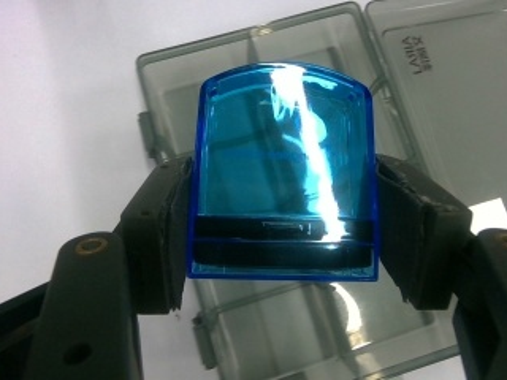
the blue translucent case - width: 4.7 cm
distance from camera to the blue translucent case: 8.7 cm
